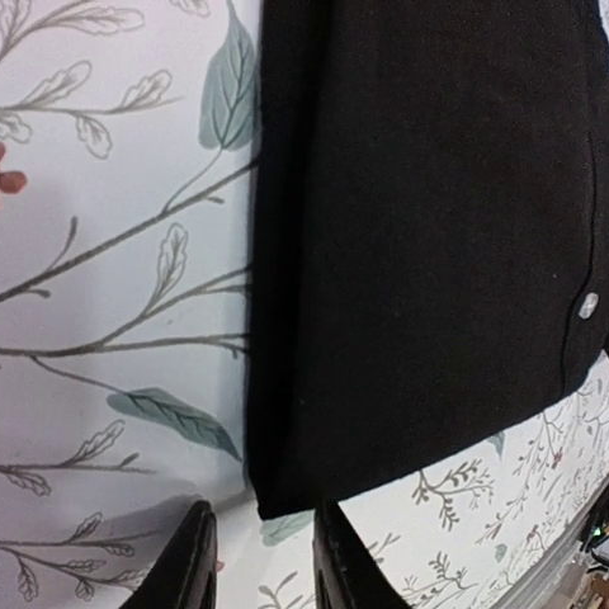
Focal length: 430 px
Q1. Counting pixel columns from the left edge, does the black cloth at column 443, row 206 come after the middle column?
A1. Yes.

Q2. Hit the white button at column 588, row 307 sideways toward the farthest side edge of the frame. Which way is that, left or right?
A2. Left.

